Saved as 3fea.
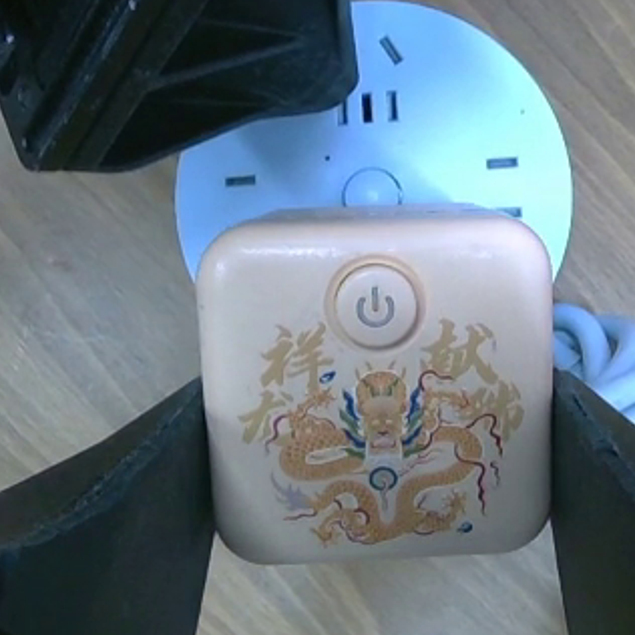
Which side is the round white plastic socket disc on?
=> right
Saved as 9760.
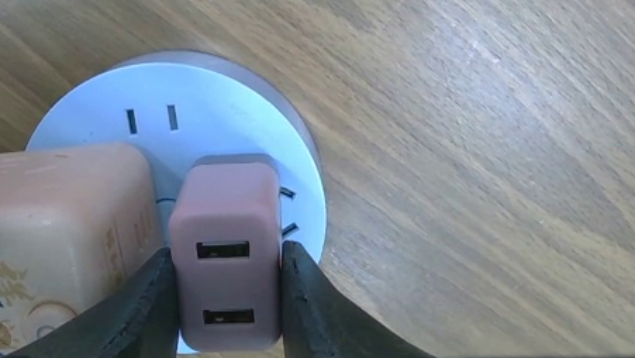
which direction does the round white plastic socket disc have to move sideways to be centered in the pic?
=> right
